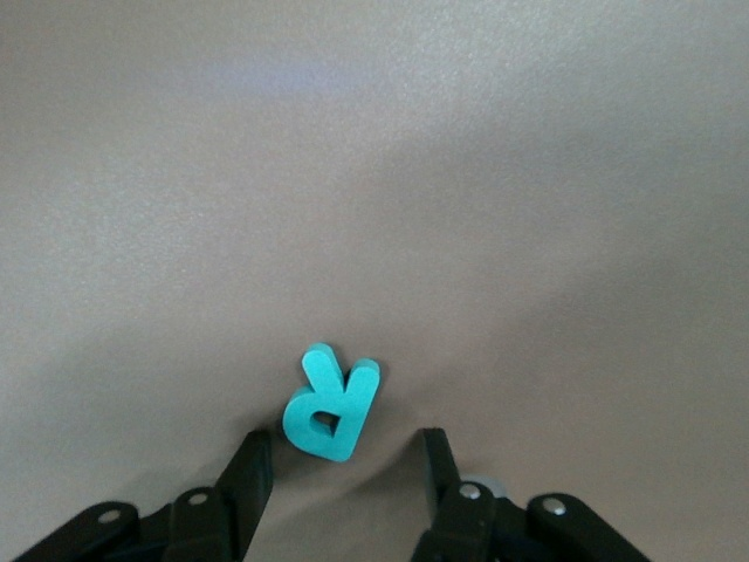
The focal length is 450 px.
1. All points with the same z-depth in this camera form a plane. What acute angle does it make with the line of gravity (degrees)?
about 82°
